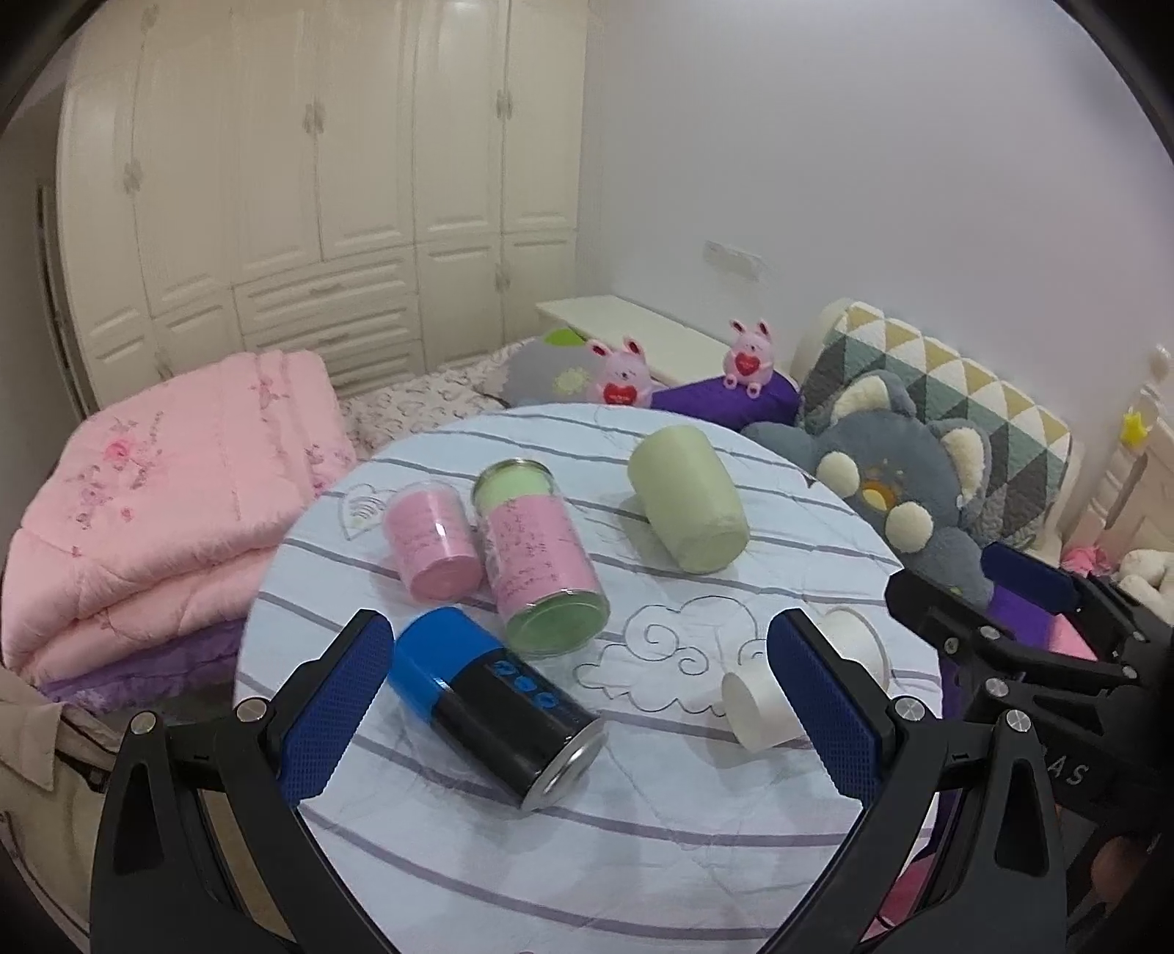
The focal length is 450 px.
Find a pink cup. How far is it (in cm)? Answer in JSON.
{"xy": [425, 525], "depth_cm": 28.8}
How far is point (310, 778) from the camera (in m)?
0.062
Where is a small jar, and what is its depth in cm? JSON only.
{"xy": [552, 604], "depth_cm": 24.6}
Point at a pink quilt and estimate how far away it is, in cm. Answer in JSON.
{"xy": [254, 442], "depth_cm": 76.5}
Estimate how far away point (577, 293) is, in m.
2.126
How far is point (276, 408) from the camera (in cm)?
91.4
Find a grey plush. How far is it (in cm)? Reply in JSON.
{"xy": [899, 452], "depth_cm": 68.8}
